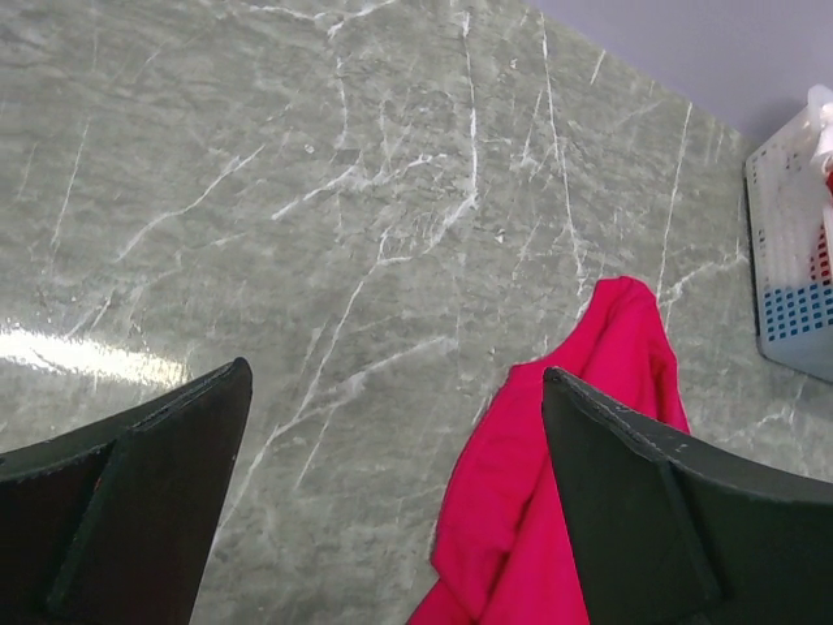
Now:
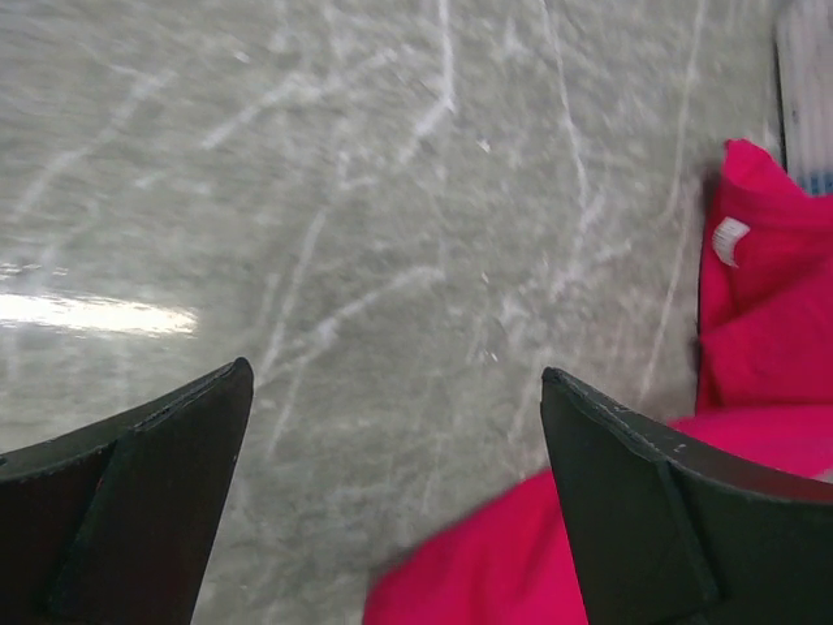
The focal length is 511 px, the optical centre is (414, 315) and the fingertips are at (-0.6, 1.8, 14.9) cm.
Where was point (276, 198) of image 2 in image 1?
[325, 266]
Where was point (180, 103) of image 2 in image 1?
[258, 182]
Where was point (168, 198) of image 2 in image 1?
[239, 257]
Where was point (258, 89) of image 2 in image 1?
[320, 176]
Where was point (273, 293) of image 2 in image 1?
[315, 345]
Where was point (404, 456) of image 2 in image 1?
[412, 502]
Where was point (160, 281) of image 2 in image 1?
[224, 325]
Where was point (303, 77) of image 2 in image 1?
[357, 170]
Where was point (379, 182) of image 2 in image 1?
[410, 261]
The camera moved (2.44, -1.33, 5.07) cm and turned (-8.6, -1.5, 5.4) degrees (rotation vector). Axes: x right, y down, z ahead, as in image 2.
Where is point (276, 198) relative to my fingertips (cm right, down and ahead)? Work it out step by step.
In image 1: (325, 266)
Lens distortion: small
With the camera's turn undone = (325, 266) rotated by (8.6, 1.5, -5.4) degrees = (329, 196)
Disparity in x = 329 - 276 = 53 px
Pixels from centre = 329 - 414 = -85 px
Depth = (focal length * move right - pixels from centre * move ahead) / disparity = (511 * 2.44 - (-85) * 5.07) / 53 = (1246.84 - (-430.95)) / 53 = 1677.79 / 53 = 31.7 cm
Right of the camera = (x - centre x) * depth / focal length = (276 - 414) * 31.7 / 511 = -8.6 cm
Down from the camera = (y - centre y) * depth / focal length = (198 - 315) * 31.7 / 511 = -7.3 cm
From the fingertips = (right, down, depth) - fingertips = (-8.6, -7.3, 31.7) - (-0.6, 1.8, 14.9) = (-8.0, -9.1, 16.8) cm
Would the fingertips close on that exact spot? no
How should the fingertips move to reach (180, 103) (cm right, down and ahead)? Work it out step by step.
In image 1: (258, 182)
Lens distortion: small
With the camera's turn undone = (258, 182) rotated by (8.6, 1.5, -5.4) degrees = (249, 113)
Disparity in x = 249 - 180 = 69 px
Pixels from centre = 249 - 414 = -165 px
Depth = (focal length * move right - pixels from centre * move ahead) / disparity = (511 * 2.44 - (-165) * 5.07) / 69 = (1246.84 - (-836.55)) / 69 = 2083.39 / 69 = 30.2 cm
Right of the camera: about -14.1 cm
Down from the camera: about -12.7 cm
From the fingertips = (right, down, depth) - fingertips = (-14.1, -12.7, 30.2) - (-0.6, 1.8, 14.9) = (-13.5, -14.5, 15.3) cm
Would the fingertips close on that exact spot? no
